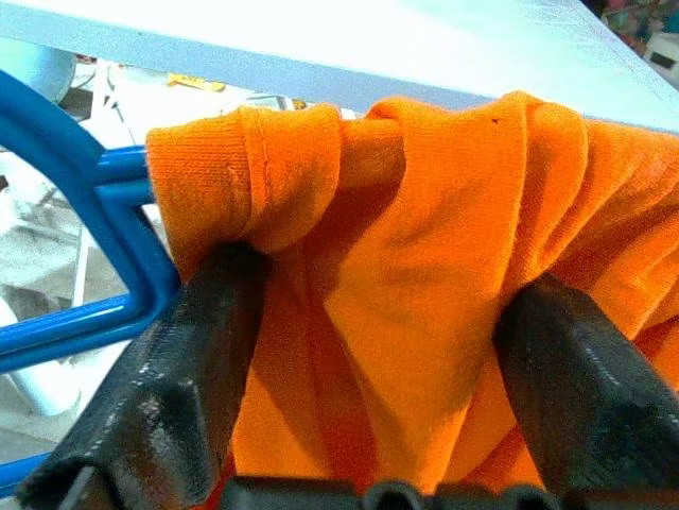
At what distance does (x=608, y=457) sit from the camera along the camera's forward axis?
0.203 feet

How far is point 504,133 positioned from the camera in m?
0.07

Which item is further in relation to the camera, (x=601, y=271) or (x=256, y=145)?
(x=601, y=271)

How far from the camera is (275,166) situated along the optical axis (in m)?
0.07

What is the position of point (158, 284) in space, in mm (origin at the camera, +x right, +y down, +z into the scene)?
(-43, 8, 103)

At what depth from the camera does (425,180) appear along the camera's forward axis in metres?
0.08

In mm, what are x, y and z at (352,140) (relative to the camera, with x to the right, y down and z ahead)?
(3, -20, 76)

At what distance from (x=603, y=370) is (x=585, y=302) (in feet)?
0.05

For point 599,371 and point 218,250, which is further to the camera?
point 218,250

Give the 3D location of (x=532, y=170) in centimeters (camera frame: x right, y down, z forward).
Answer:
(3.5, -1.5, 7.8)

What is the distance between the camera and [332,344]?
101 mm

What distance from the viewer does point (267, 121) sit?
0.07 metres

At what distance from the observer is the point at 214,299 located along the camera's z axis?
0.231 ft

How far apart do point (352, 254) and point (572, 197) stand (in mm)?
42

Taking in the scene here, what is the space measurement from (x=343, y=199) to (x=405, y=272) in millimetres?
19

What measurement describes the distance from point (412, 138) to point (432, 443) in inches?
2.66

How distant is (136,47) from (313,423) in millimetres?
467

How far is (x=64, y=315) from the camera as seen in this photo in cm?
11.1

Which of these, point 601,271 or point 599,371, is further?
point 601,271

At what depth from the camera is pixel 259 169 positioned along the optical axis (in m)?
0.07

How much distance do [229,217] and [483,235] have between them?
0.04 metres
